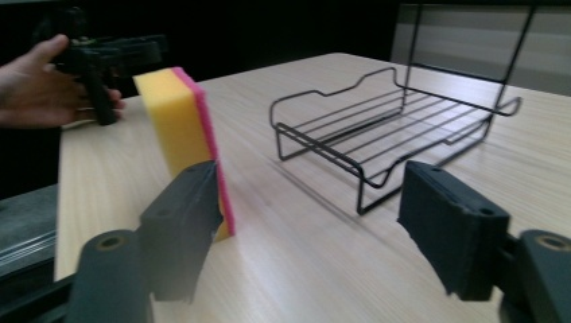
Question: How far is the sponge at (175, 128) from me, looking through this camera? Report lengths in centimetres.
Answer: 16 cm.

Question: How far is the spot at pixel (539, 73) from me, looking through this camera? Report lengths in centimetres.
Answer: 112 cm.

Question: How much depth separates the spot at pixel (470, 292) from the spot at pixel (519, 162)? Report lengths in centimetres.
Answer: 20 cm.

